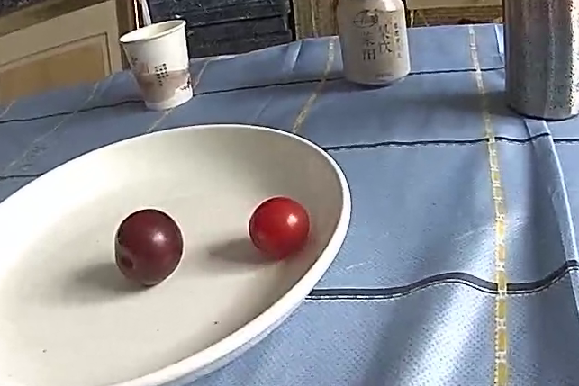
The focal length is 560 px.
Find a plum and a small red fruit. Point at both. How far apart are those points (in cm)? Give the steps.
Plum: at (149, 246), depth ≈ 27.7 cm
Small red fruit: at (279, 226), depth ≈ 28.3 cm
Difference across the image ≈ 6.9 cm
Depth difference = 28.3 - 27.7 = 0.6 cm
Straight-line distance = √(difference across the image² + depth difference²) = √(6.9² + 0.6²) = 6.9 cm
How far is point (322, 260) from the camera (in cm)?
24.5
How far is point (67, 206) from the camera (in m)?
0.365
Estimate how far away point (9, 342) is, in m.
0.262
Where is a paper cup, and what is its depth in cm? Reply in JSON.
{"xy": [158, 64], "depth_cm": 52.4}
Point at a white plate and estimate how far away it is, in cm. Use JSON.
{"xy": [25, 323], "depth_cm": 27.7}
